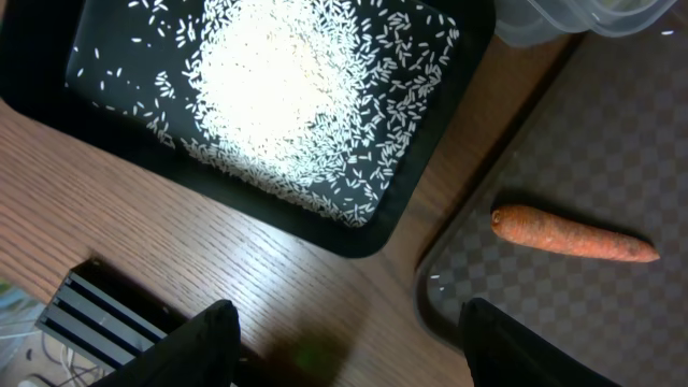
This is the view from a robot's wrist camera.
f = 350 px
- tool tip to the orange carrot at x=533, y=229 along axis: 13.4 centimeters.
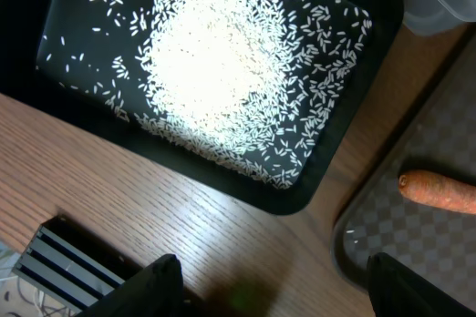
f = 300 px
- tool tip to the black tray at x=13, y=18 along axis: 17.8 centimeters.
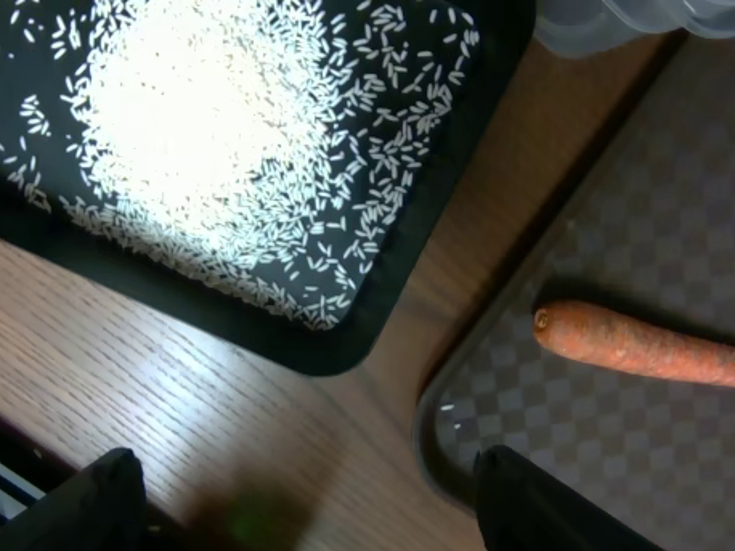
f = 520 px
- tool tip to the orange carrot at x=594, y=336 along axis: 13.3 centimeters.
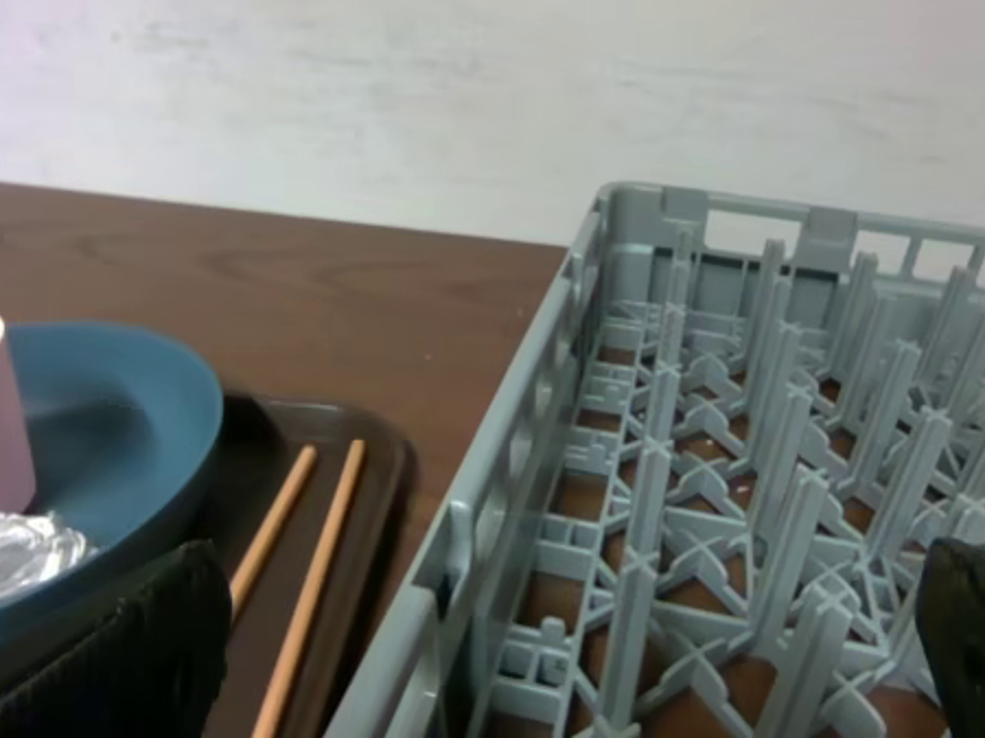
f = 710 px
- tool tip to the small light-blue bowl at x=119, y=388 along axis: 24.9 centimeters.
